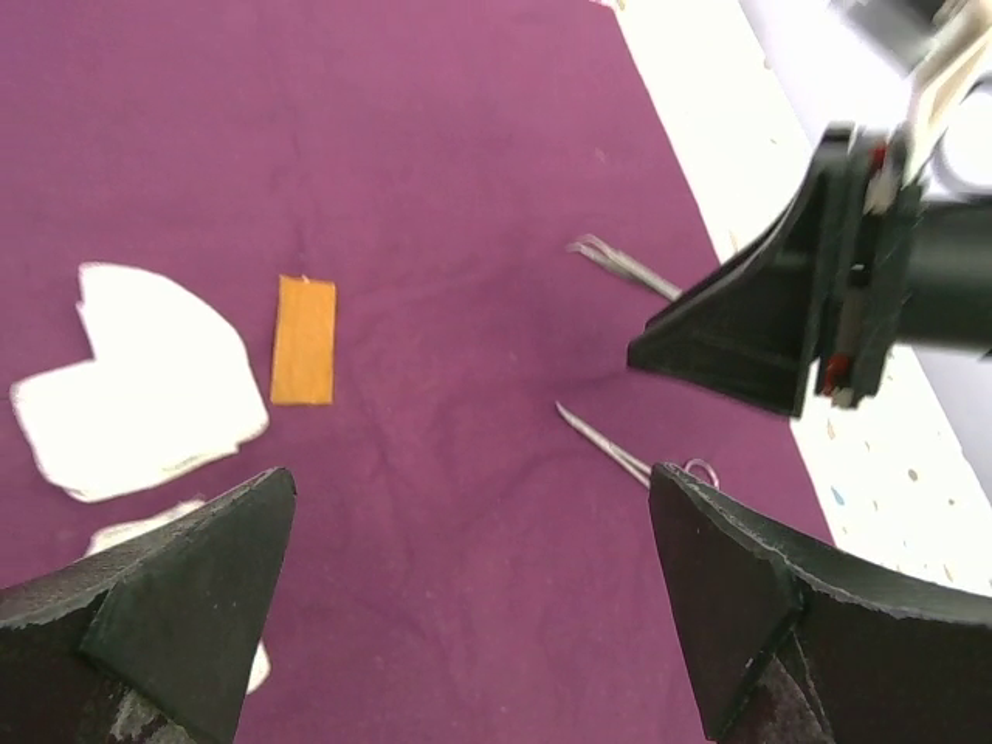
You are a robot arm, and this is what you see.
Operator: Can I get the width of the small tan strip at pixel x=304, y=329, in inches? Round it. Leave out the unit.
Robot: 1
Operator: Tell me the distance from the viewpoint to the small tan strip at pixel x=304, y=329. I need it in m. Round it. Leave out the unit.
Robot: 0.26
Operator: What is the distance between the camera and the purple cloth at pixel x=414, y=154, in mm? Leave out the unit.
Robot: 329
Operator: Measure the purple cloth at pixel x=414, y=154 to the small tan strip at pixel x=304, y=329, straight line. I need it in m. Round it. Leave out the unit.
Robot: 0.13
